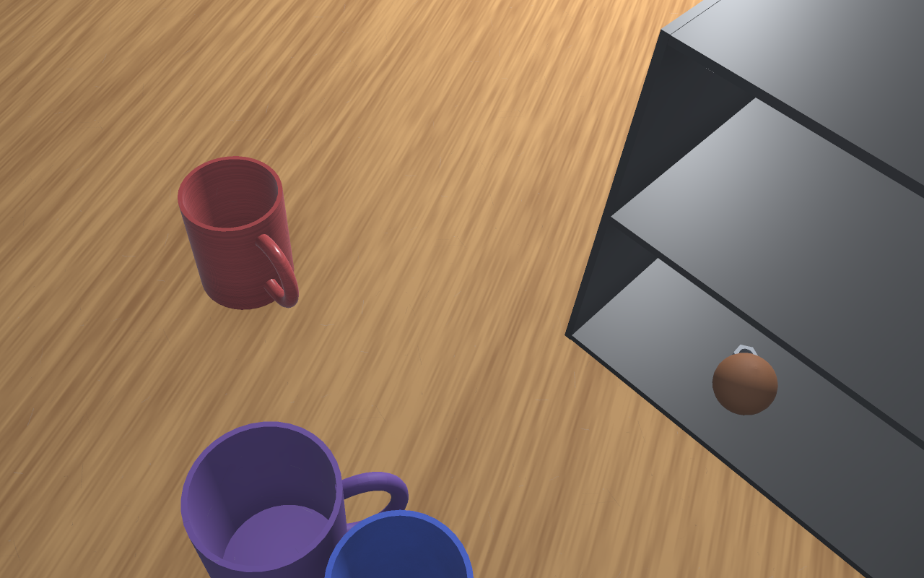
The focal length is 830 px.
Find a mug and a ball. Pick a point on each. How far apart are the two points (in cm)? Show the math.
Mug: at (244, 248), depth ≈ 55.6 cm
Ball: at (745, 384), depth ≈ 55.2 cm
Offset in the image plane ≈ 34.6 cm
Depth offset = 55.6 − 55.2 = 0.4 cm
Straight-line distance = √(offset in the image plane² + depth offset²) = √(34.6² + 0.4²) = 34.6 cm
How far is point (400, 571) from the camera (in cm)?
46.4
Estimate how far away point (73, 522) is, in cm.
50.8
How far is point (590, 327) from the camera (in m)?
0.62
